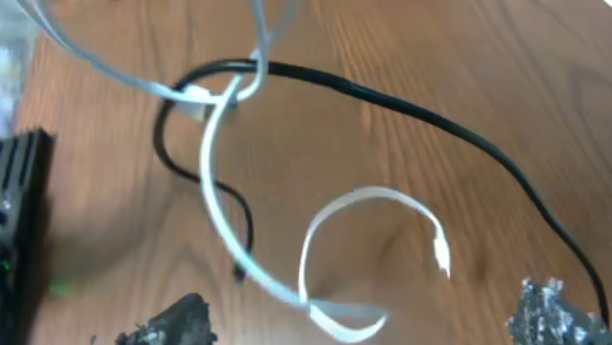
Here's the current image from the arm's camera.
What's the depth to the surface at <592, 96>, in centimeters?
About 45.4 cm
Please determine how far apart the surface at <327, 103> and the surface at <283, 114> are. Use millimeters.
About 54 mm
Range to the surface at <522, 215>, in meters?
About 0.397 m
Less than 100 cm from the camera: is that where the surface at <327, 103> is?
Yes
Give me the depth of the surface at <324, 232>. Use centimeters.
About 43.6 cm
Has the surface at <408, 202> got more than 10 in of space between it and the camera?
Yes
